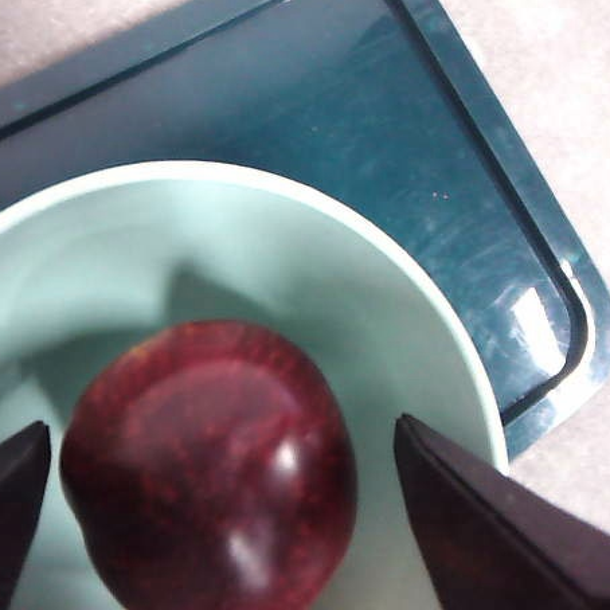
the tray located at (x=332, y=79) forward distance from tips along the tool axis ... 9.5 cm
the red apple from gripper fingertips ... 1.8 cm
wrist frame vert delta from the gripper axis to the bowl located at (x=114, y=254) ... up 2.9 cm
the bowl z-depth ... 14.0 cm
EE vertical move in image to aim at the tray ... up
